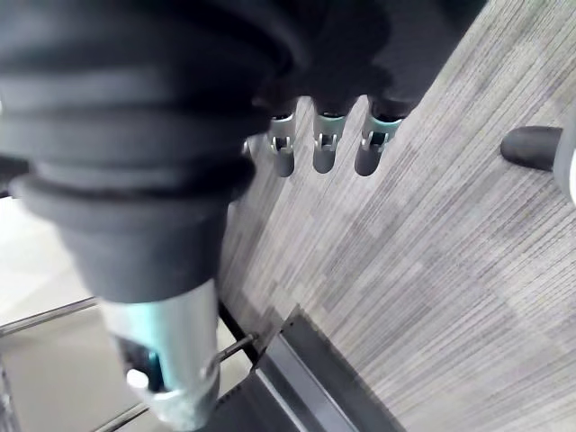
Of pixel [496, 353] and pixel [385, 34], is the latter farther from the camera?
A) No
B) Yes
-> A)
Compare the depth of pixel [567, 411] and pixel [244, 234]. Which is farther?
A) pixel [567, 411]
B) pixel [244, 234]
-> B)
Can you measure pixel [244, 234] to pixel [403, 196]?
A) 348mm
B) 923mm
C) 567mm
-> C)
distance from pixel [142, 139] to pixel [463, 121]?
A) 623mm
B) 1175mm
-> A)
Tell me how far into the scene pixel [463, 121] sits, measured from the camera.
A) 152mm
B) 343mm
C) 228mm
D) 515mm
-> D)
